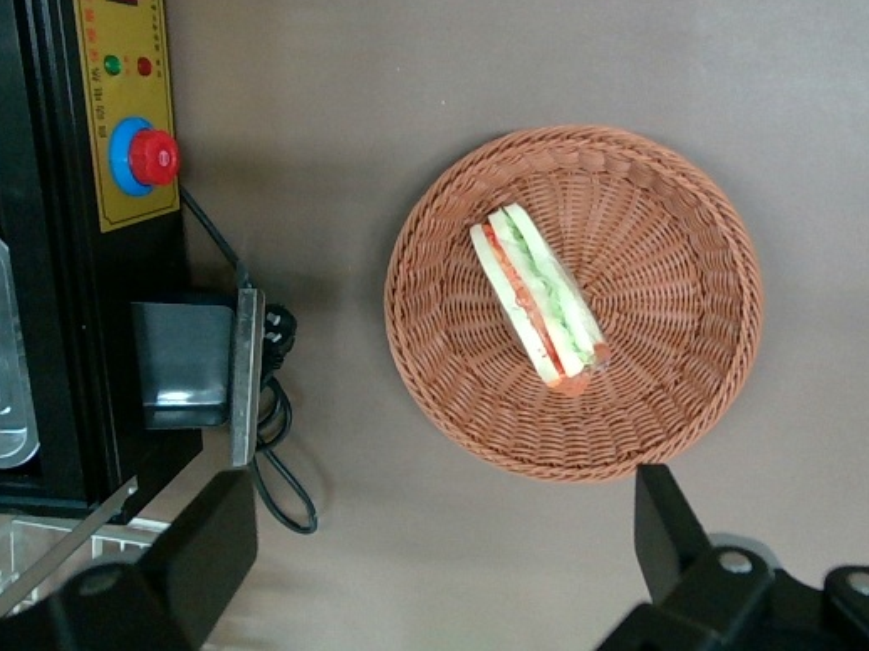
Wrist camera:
Input: How much does the sandwich at pixel (541, 299) measure along its longest side? In millimetres, please. Roughly is fine.
Output: Around 149 mm.
Input: How wide should I open the fingers to get around the reddish-brown wicker basket at pixel (653, 240)? In millimetres, please. Roughly is fine.
Output: Around 290 mm.
Input: Compared to 22 mm, is the sandwich at pixel (541, 299) wider? (yes/no)
Output: Yes.
Input: Tell me the distance between the reddish-brown wicker basket at pixel (653, 240) and the sandwich at pixel (541, 299). In millimetres, please. Roughly is fine.
Output: Around 121 mm.
